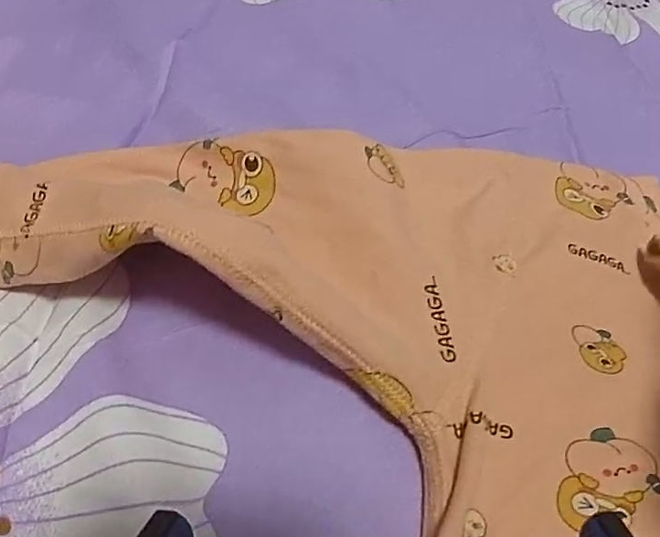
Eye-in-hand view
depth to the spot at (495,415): 18.6 centimeters.
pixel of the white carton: White carton not visible.
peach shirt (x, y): (576,369)
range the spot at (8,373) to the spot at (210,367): 7.5 centimeters.
